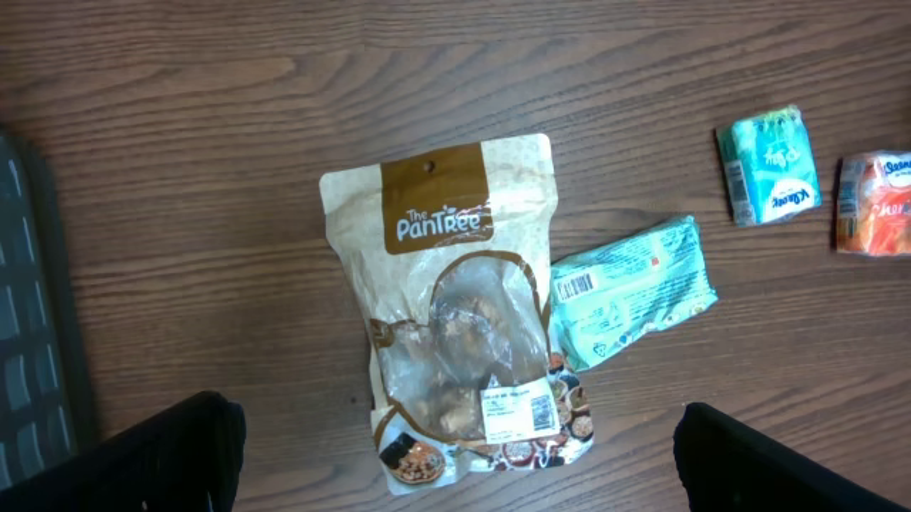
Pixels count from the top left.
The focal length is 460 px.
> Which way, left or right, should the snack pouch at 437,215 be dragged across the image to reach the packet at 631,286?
right
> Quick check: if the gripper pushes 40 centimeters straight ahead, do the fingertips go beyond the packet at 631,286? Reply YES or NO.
YES
